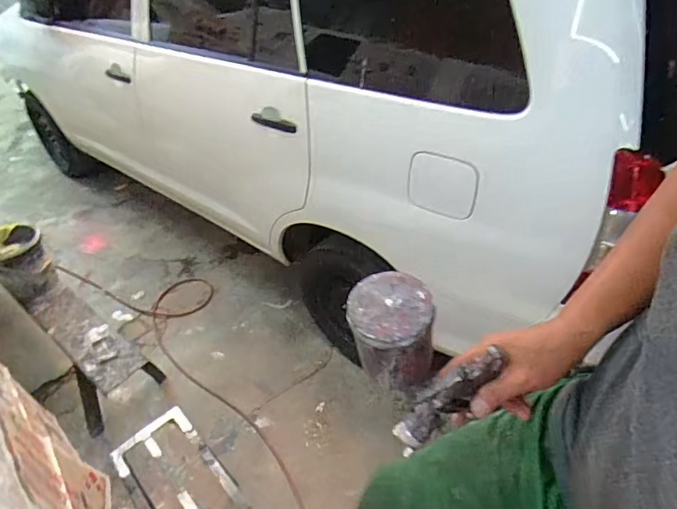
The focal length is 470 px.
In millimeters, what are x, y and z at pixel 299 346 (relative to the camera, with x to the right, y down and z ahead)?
(-198, 460, 2372)

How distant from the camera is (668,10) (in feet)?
3.911

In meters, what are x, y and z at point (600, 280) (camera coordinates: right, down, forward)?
(0.261, 0.026, 0.471)

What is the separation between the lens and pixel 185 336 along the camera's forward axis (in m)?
2.404

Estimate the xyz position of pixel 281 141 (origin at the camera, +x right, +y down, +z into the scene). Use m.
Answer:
(-0.207, -0.407, 1.708)

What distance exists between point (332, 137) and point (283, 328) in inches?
46.13

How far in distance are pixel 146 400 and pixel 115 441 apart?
20.2 cm

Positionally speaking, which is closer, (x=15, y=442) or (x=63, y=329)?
(x=15, y=442)

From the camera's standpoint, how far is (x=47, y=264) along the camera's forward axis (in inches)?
79.78

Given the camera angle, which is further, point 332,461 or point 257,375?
point 257,375

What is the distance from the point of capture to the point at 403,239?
60.71 inches

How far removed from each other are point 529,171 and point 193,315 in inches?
69.74

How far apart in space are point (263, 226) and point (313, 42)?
91.6 centimetres

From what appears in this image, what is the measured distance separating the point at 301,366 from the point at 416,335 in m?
1.971

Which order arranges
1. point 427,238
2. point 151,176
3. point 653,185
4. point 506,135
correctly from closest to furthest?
point 653,185 → point 427,238 → point 506,135 → point 151,176

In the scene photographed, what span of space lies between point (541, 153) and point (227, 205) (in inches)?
54.96

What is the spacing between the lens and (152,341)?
2.374m

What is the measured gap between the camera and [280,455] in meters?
1.882

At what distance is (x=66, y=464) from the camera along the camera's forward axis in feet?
4.066

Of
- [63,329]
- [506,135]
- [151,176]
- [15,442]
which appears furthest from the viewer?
[151,176]

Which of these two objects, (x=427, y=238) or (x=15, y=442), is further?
(x=427, y=238)

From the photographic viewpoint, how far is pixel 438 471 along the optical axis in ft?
2.074

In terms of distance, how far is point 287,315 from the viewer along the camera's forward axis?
2.477 metres
